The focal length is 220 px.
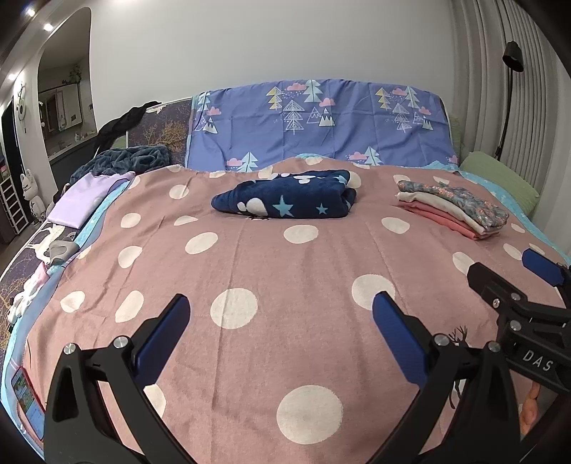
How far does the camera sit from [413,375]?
0.062m

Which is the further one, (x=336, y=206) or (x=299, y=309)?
(x=336, y=206)

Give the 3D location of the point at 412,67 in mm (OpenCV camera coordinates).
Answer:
(822, -1053, 921)

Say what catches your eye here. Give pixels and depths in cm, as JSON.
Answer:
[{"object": "navy star garment", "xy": [285, 200], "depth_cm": 52.4}, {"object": "pink dotted blanket", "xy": [285, 271], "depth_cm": 34.6}]

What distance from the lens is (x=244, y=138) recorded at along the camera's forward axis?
1.008 metres

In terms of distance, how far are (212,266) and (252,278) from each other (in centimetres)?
8.0

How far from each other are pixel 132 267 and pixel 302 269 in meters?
0.356

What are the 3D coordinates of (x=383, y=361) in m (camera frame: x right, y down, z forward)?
(0.119, 0.153, 0.209)

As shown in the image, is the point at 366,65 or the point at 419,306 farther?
the point at 366,65

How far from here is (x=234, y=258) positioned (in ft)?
1.243

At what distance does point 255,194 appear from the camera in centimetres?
56.5

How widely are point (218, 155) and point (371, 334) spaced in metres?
0.976

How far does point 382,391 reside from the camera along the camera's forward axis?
7.03 inches

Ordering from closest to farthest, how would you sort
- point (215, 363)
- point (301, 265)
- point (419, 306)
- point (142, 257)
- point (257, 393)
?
point (257, 393) < point (215, 363) < point (419, 306) < point (301, 265) < point (142, 257)

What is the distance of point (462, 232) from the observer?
1.254 ft

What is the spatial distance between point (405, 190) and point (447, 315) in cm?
40.4

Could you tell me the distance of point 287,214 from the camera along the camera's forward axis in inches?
21.03

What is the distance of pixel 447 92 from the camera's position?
0.981 m
